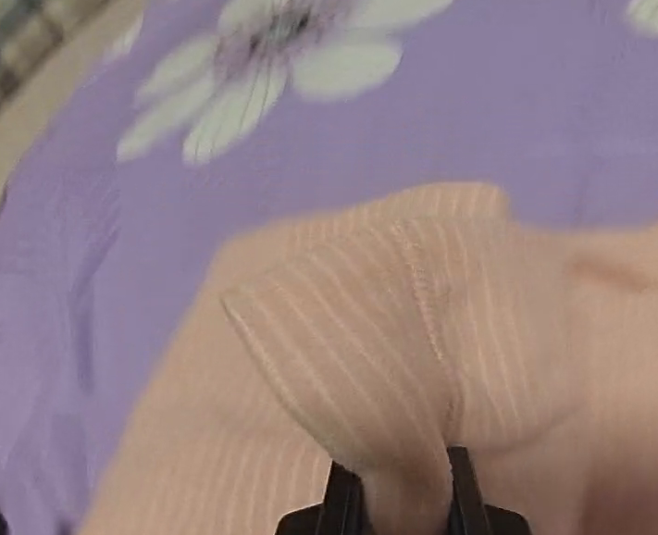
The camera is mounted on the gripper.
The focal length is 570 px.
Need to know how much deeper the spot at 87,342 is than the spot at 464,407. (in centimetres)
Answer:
~15.5 centimetres
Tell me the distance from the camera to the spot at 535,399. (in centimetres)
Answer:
~11.7 centimetres
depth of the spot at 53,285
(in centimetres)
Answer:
~31.6 centimetres
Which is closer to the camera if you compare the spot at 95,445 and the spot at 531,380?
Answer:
the spot at 531,380
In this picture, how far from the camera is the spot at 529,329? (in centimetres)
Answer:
~12.6 centimetres
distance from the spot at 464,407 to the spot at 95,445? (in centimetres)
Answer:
~18.1 centimetres
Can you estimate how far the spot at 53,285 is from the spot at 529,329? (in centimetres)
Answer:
~28.5 centimetres
